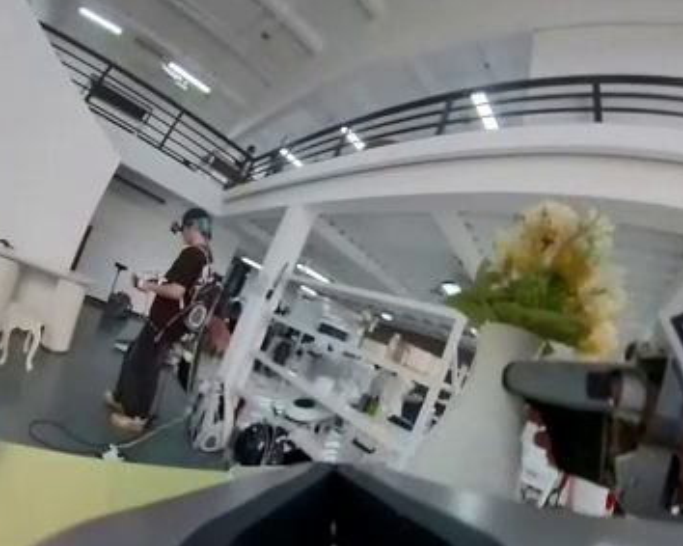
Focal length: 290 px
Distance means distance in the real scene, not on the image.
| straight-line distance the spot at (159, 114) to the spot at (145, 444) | 5.06 m |
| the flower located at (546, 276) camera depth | 0.21 m |
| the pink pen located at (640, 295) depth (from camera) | no pink pen in this image |
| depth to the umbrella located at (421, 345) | no umbrella in view |
